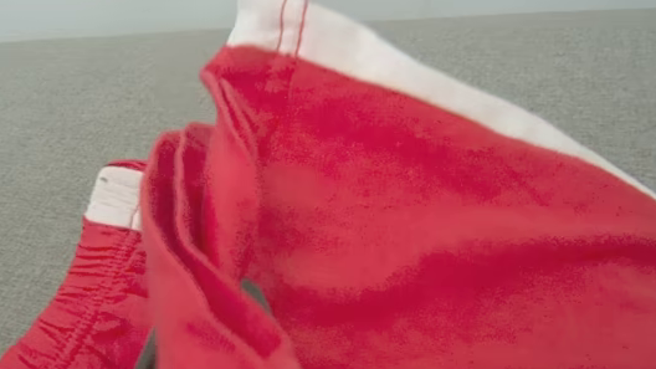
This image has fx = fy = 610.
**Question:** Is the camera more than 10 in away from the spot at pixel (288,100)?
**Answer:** Nope

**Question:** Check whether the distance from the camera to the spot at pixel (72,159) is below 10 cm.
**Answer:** Nope

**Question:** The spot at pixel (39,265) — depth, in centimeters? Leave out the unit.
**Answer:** 23.0

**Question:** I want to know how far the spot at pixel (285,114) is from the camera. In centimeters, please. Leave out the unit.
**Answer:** 15.3

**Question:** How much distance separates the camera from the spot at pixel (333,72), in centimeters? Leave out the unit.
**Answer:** 15.5

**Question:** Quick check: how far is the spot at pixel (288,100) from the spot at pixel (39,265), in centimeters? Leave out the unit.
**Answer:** 14.0

